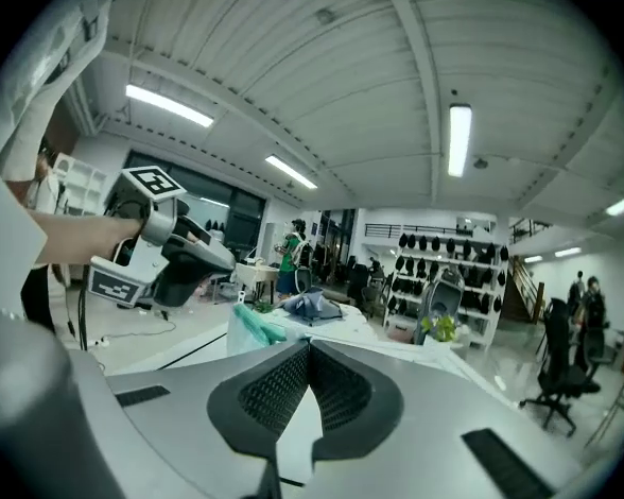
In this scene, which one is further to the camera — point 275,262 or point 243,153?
point 275,262

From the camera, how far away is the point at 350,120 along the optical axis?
176.1 centimetres

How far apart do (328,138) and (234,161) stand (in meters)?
2.155

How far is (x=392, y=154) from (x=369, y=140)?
1.442 feet

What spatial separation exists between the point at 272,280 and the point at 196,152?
3.088 m

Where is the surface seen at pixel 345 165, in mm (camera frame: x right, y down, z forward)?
(608, -1554, 2761)

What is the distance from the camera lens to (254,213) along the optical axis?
14.033ft

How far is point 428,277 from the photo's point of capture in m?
2.344

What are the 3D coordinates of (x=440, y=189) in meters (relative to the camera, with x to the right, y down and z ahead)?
(2.489, -1.204, 2.561)

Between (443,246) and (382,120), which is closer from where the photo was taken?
(382,120)

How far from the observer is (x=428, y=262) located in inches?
94.51

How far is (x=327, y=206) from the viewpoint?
4.539 m

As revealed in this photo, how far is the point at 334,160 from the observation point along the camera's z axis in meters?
2.733

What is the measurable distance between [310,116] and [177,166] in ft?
9.765

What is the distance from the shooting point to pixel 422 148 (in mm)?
1829

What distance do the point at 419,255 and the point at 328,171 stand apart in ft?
7.558

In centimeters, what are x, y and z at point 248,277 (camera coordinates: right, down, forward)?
(-103.4, 45.2, 249.6)

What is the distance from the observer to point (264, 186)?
397.9 centimetres

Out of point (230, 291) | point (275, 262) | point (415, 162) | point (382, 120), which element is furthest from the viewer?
point (275, 262)

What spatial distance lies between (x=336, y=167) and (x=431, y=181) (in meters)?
1.773

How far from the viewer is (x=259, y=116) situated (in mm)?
1772

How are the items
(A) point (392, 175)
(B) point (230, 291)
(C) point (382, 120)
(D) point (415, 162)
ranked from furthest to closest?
(B) point (230, 291), (A) point (392, 175), (D) point (415, 162), (C) point (382, 120)
